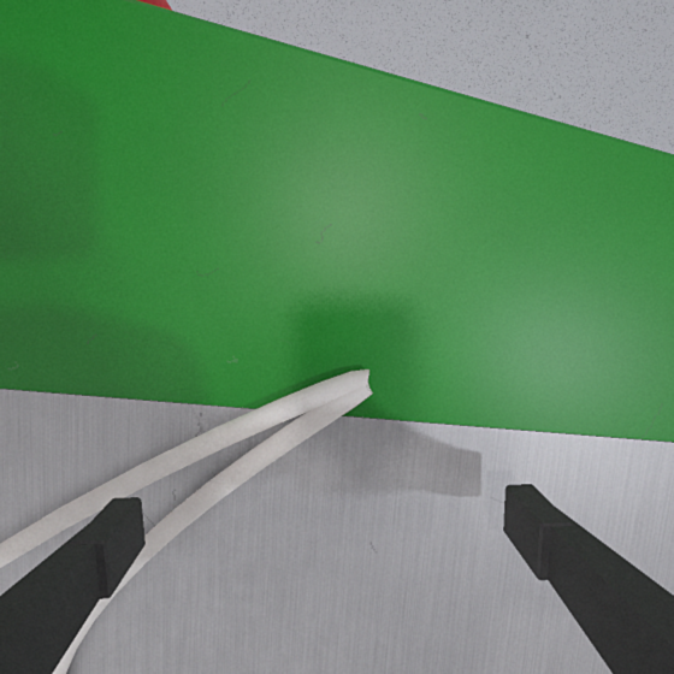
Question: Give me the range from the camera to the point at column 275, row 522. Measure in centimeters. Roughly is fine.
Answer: 13cm

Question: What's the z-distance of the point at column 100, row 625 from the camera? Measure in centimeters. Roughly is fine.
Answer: 14cm

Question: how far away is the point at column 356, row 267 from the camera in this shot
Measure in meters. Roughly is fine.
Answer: 0.12m

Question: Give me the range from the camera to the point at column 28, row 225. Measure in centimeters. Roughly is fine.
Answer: 12cm

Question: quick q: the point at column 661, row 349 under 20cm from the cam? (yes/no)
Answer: yes

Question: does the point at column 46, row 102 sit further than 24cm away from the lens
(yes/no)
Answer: no

